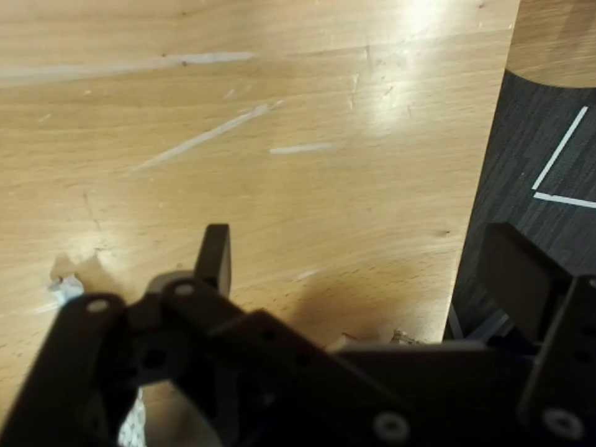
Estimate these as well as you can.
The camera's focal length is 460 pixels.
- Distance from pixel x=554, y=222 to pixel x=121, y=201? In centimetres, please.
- roughly 144.7 centimetres
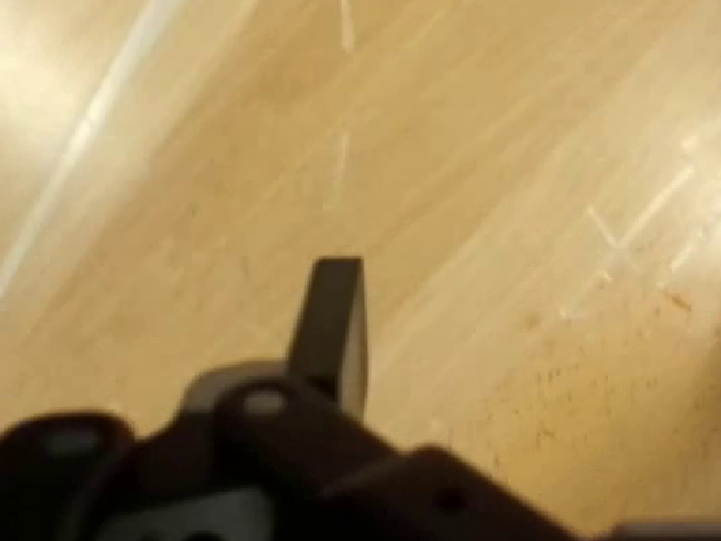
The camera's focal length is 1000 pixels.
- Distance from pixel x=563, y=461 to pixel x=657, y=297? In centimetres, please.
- roughly 7.4 centimetres
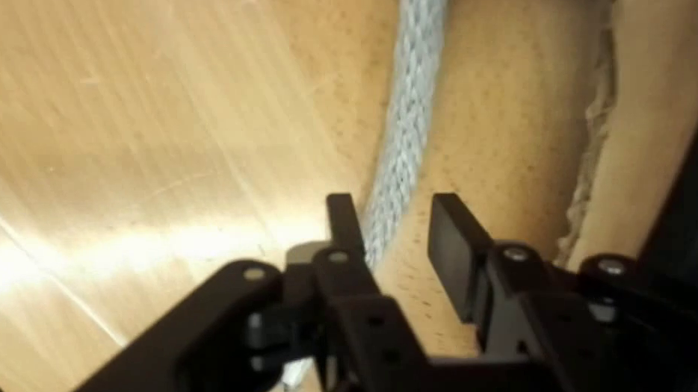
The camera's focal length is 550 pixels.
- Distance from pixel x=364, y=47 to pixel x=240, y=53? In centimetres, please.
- roughly 5.1 centimetres
